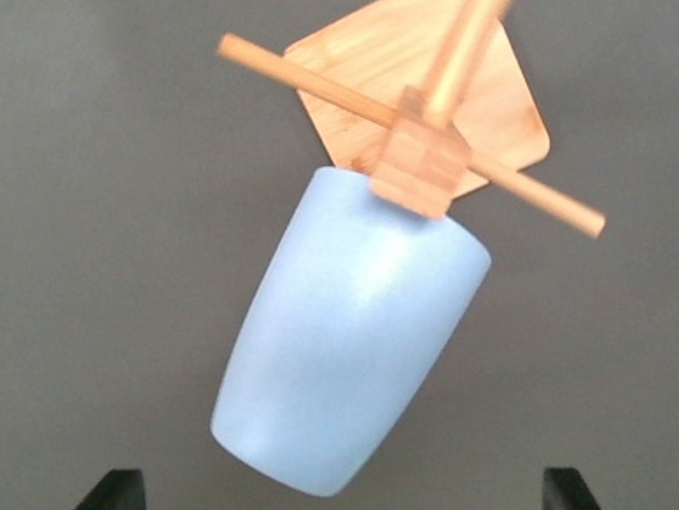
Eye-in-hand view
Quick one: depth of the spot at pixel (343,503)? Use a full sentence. The spot at pixel (343,503) lies at roughly 63.1cm from the camera.
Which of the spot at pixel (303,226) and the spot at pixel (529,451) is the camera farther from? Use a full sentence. Measured from the camera, the farther of the spot at pixel (303,226) and the spot at pixel (529,451) is the spot at pixel (529,451).
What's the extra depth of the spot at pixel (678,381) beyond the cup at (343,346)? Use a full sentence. The depth gap between the cup at (343,346) and the farther spot at pixel (678,381) is 34.3cm.
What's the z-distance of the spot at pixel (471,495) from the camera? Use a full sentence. The range from the camera to the spot at pixel (471,495) is 61.7cm.
